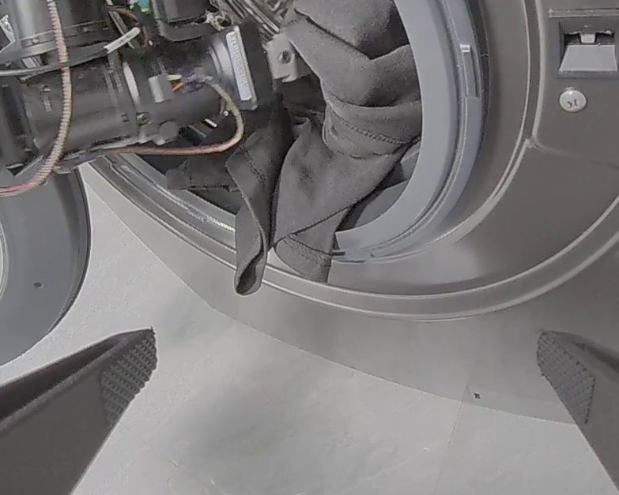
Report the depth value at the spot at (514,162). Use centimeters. 14.5 centimeters.
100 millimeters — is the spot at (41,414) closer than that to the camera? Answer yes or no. Yes.
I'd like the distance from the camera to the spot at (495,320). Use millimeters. 261 millimeters.
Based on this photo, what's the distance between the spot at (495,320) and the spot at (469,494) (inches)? 11.5 inches.
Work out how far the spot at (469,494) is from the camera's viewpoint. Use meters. 0.427 meters.
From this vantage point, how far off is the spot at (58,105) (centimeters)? 19.0 centimeters.
